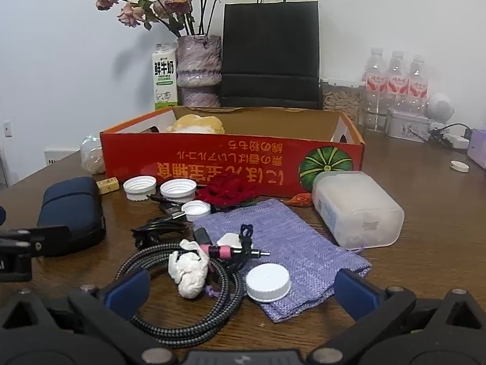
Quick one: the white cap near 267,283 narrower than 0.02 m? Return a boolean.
False
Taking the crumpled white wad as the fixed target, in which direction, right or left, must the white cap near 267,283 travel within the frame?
left
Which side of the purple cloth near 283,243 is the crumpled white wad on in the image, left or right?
left
